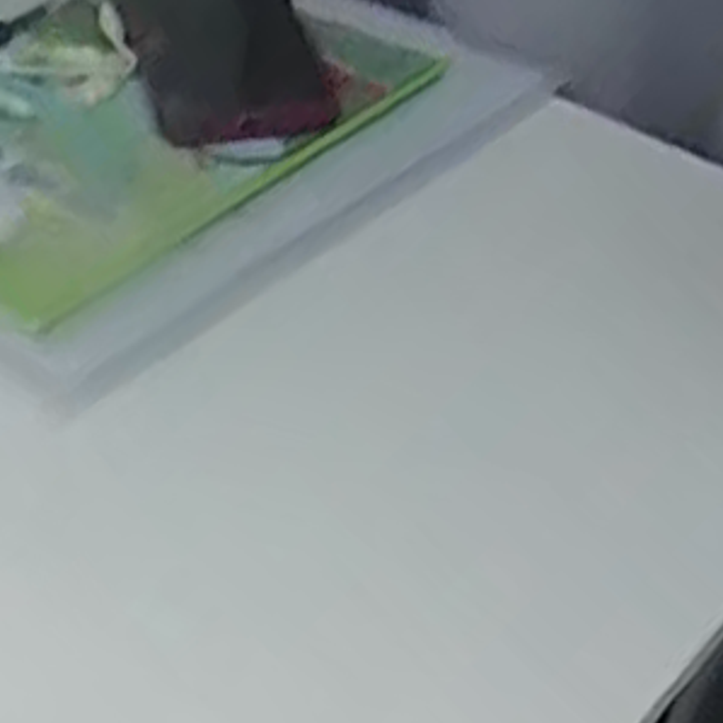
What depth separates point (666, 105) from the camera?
26.33 inches

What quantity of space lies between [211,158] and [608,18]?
0.683ft

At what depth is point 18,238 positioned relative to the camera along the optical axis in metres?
0.534

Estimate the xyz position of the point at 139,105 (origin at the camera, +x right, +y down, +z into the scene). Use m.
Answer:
(-0.096, -0.110, 0.603)

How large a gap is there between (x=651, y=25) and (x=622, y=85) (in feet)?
0.138

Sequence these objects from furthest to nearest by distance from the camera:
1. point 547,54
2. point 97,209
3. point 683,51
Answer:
point 547,54
point 683,51
point 97,209

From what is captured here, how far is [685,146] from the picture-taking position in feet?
2.226

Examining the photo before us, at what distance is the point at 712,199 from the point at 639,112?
0.208 feet

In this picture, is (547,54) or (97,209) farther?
(547,54)

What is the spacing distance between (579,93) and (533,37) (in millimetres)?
37

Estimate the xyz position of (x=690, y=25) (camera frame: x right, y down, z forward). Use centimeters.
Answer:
(14.5, -14.8, 62.6)

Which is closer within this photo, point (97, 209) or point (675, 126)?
point (97, 209)

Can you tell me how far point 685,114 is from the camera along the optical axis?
0.665 m

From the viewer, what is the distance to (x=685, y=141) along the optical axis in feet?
2.211

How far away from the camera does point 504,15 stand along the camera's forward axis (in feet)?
2.327

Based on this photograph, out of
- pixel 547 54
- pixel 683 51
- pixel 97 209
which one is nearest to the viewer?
pixel 97 209

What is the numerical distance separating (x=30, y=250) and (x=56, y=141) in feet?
0.178

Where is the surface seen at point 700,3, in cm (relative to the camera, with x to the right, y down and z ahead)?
(14.6, -15.4, 61.2)

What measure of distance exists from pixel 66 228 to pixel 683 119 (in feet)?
0.992

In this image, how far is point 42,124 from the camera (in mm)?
568

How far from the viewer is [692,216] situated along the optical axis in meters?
0.664

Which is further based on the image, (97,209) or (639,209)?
(639,209)

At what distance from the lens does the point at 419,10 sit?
0.731 m
